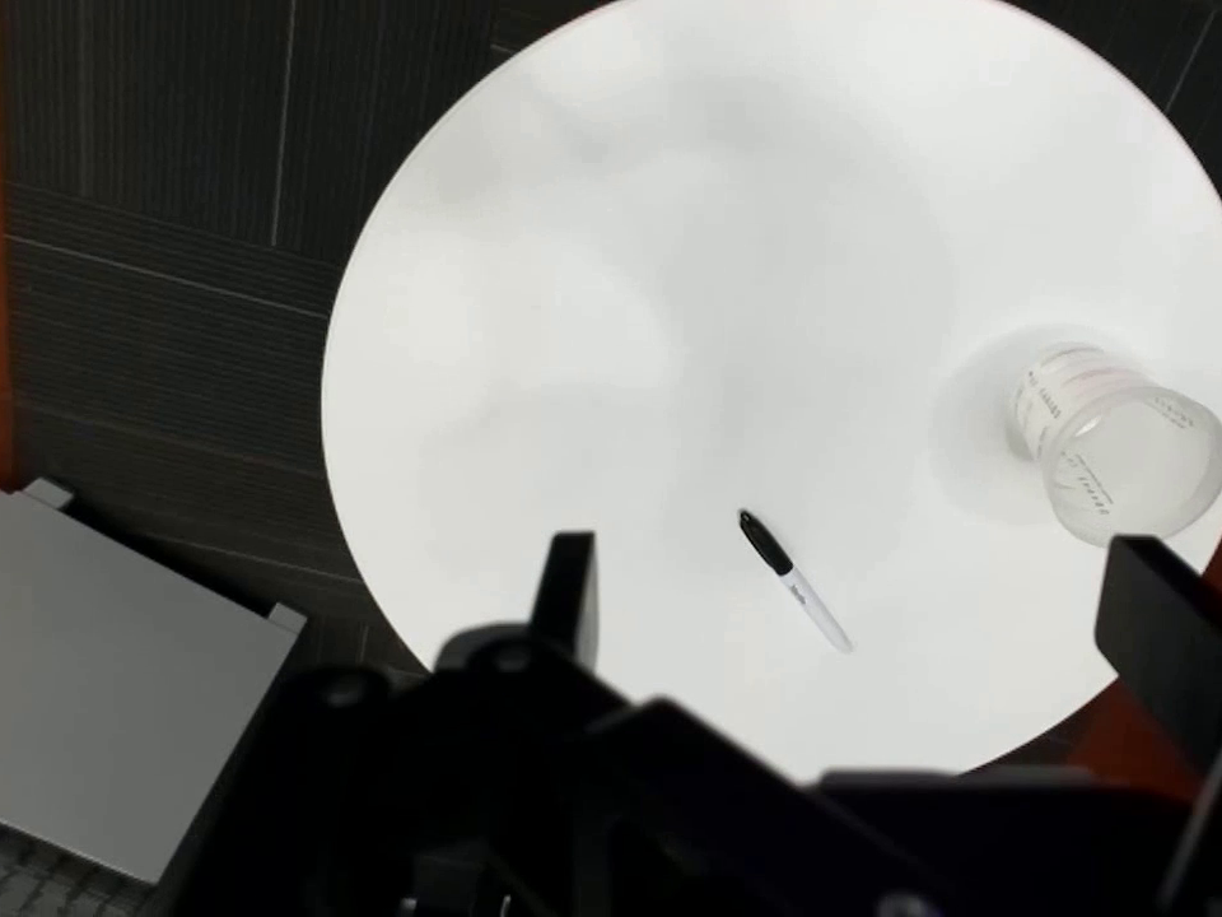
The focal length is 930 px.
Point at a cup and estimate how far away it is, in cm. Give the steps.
Pixel: (1128, 447)
Endpoints: (1069, 530), (1150, 380)
Size in the image = sqrt((1150 - 1069)^2 + (530 - 380)^2) = 170 px
Real size: about 9.4 cm
Depth = focal length * real size / size in the image = 930 * 9.4 / 170 = 51.4 cm
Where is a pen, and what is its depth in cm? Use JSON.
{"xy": [797, 582], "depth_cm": 65.7}
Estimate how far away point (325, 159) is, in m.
1.217
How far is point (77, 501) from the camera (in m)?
1.428
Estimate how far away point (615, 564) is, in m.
0.655
